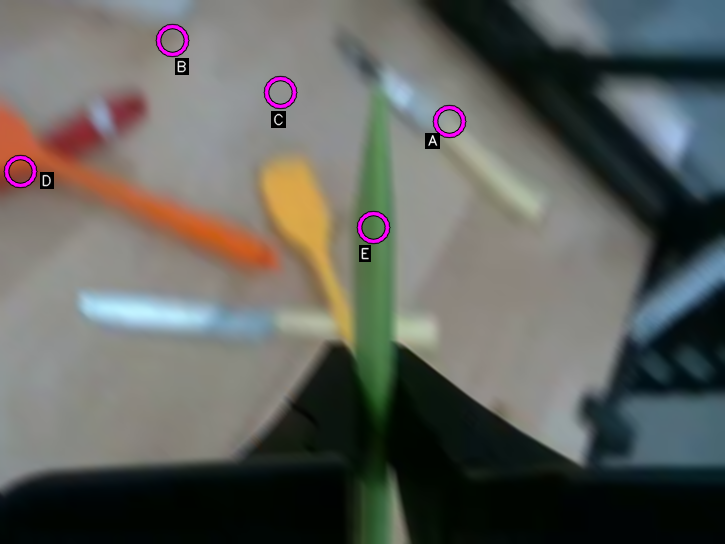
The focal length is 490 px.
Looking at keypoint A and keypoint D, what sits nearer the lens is keypoint D.
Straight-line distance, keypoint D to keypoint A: 31 centimeters.
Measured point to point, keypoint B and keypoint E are 29 centimeters apart.
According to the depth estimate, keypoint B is 31 centimeters from the camera.
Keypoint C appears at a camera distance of 34 centimeters.
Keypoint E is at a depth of 9 centimeters.
